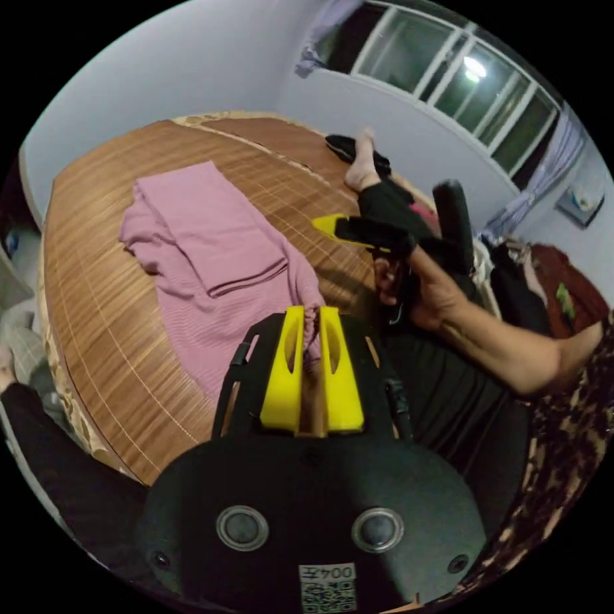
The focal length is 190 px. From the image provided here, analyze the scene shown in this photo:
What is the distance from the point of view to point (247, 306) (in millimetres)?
286

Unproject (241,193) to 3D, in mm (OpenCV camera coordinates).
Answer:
(-172, -296, 419)

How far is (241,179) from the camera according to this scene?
0.462m

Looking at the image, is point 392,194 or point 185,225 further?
point 392,194

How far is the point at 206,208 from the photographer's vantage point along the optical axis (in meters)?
0.351

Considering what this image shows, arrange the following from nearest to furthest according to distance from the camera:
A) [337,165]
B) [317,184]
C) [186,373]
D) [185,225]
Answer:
1. [186,373]
2. [185,225]
3. [317,184]
4. [337,165]

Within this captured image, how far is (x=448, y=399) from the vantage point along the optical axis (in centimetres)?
23.7

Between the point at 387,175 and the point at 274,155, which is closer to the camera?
the point at 274,155

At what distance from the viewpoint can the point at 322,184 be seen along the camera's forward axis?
58.1 cm

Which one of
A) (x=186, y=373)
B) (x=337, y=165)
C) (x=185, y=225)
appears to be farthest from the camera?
(x=337, y=165)

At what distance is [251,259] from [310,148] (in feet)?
2.866

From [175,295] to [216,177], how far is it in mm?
393

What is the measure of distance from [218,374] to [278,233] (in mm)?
283

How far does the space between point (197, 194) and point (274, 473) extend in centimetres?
53.2

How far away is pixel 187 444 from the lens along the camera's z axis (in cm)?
17.5

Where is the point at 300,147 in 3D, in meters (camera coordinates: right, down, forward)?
(-0.037, -0.808, 0.743)

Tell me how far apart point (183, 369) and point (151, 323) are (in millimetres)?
91

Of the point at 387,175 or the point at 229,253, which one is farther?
the point at 387,175

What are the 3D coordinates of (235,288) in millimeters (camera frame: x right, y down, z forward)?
(-117, -31, 293)

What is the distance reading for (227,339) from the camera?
0.256 metres

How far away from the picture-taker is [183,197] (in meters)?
0.346

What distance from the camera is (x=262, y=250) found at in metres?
0.342

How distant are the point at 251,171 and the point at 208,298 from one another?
0.485 meters
